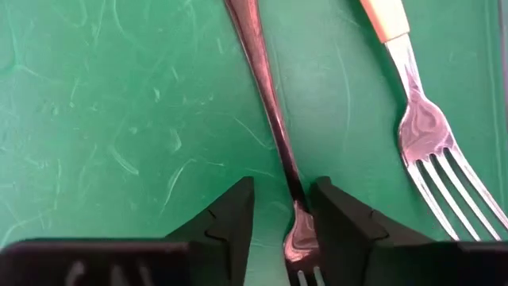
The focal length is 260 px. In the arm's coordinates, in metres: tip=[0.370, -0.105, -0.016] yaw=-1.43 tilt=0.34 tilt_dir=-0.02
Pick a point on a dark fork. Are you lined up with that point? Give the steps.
Dark fork: pixel (273, 119)
Where the gripper would land: (282, 187)
Gap right in the picture ≈ -0.005 m
Gap up in the picture ≈ 0.027 m
Picture right, in the arm's axes = (cos(yaw), sin(yaw)) = (cos(-1.43), sin(-1.43)) = (0.140, -0.990)
Picture up, in the arm's axes = (-sin(yaw), cos(yaw)) = (0.990, 0.140)
Move = gap right × picture right + gap up × picture up = -0.005 × (0.140, -0.990) + 0.027 × (0.990, 0.140) = (0.026, 0.009) m
Target = tip + move = (0.370, -0.105) + (0.026, 0.009) = (0.396, -0.096) m
Length of the move = √(0.026² + 0.009²) = 0.028 m
Lined up (within 0.02 m)? 0.028 ≥ 0.02, so no
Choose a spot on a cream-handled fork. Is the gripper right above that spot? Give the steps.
Cream-handled fork: pixel (413, 103)
Where the gripper would land: (282, 187)
Gap right in the picture ≈ 0.045 m
Gap up in the picture ≈ 0.034 m
Picture right, in the arm's axes = (cos(yaw), sin(yaw)) = (cos(-1.43), sin(-1.43)) = (0.140, -0.990)
Picture up, in the arm's axes = (-sin(yaw), cos(yaw)) = (0.990, 0.140)
Move = gap right × picture right + gap up × picture up = 0.045 × (0.140, -0.990) + 0.034 × (0.990, 0.140) = (0.040, -0.040) m
Target = tip + move = (0.370, -0.105) + (0.040, -0.040) = (0.410, -0.145) m
Length of the move = √(0.040² + (-0.040)²) = 0.057 m
Lined up (within 0.02 m)? 0.057 ≥ 0.02, so no
